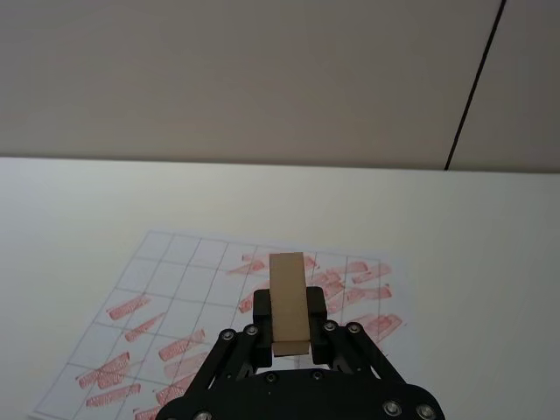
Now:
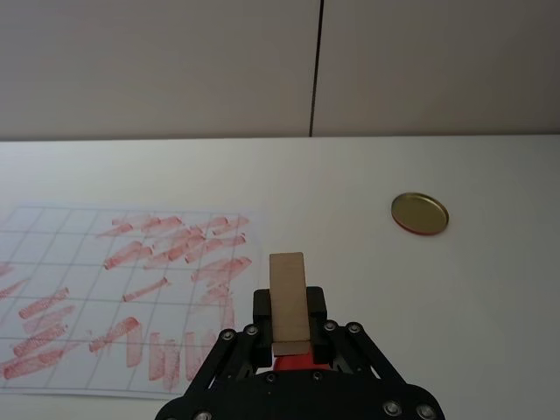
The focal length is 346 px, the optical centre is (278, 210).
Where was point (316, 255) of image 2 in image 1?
[478, 322]
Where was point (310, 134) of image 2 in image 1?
[446, 166]
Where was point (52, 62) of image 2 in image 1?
[189, 86]
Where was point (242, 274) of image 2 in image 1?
[393, 336]
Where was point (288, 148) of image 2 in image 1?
[425, 183]
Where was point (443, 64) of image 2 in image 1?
out of view
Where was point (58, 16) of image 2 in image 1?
[203, 42]
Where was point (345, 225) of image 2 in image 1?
[508, 285]
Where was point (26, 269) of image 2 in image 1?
[161, 302]
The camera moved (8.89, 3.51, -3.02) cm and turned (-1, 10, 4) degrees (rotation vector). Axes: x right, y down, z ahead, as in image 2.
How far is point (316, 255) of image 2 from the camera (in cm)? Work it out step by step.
Match in image 1: (478, 322)
Lens distortion: small
Corrected for the turn = (478, 322) rotated by (1, -10, -4) degrees = (410, 296)
Shift in x = 410 − 316 = 94 px
Pixels from centre = 410 − 278 = 132 px
Depth = (focal length × move right − pixels from centre × move ahead) / shift = (346 × 8.89 − 132 × (-3.02)) / 94 = (3075.94 − (-398.64)) / 94 = 3474.58 / 94 = 37.0 cm
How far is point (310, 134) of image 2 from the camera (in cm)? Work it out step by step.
Match in image 1: (446, 166)
Lens distortion: small
Corrected for the turn = (446, 166) rotated by (1, -10, -4) degrees = (374, 154)
Shift in x = 374 − 310 = 64 px
Pixels from centre = 374 − 278 = 96 px
Depth = (focal length × move right − pixels from centre × move ahead) / shift = (346 × 8.89 − 96 × (-3.02)) / 64 = (3075.94 − (-289.92)) / 64 = 3365.86 / 64 = 52.6 cm
